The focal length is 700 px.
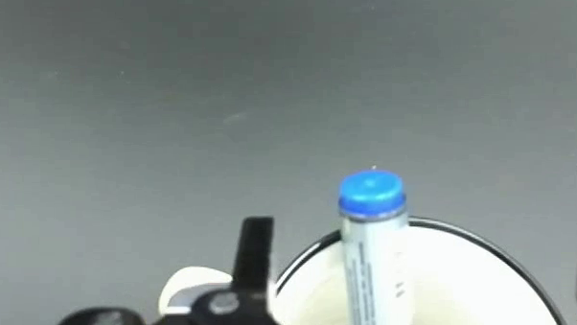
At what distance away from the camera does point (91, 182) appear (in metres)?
0.292

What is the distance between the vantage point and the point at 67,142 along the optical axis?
299mm

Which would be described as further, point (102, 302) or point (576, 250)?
point (576, 250)

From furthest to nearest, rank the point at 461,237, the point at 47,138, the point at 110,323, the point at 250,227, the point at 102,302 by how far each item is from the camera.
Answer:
the point at 47,138, the point at 102,302, the point at 461,237, the point at 250,227, the point at 110,323

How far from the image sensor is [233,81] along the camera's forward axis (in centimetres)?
31.9

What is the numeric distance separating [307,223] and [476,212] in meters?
0.075

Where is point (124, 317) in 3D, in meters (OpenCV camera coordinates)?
(-0.027, 0.026, 0.116)

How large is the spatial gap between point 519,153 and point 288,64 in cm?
11.3

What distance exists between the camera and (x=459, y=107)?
1.069 ft

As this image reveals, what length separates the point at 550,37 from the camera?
0.349 metres

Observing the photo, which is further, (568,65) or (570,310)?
(568,65)

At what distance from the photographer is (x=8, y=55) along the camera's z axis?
31.3 cm

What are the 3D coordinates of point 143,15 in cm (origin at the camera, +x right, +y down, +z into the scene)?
(-6.7, -6.8, 32.9)

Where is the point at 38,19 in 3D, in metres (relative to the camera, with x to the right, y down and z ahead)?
(-0.113, -0.065, 0.322)

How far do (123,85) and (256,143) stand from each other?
0.064 meters

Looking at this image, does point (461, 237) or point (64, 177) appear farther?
point (64, 177)

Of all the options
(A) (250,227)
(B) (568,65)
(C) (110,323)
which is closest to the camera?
(C) (110,323)

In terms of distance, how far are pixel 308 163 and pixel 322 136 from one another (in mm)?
15

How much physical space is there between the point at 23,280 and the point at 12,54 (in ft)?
0.339

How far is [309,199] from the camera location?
299 millimetres

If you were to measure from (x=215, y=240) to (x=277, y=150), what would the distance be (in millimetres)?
49

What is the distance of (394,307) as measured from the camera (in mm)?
166

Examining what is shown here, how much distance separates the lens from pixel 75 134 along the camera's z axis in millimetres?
300
